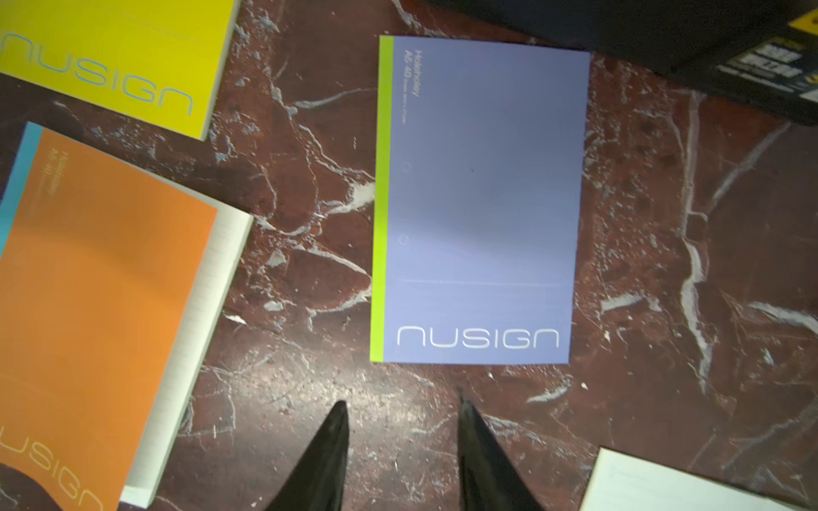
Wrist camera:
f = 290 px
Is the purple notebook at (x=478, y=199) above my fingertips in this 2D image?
Yes.

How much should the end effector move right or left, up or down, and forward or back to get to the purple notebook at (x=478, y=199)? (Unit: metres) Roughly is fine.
Travel 0.05 m to the right, 0.03 m up and 0.14 m forward.

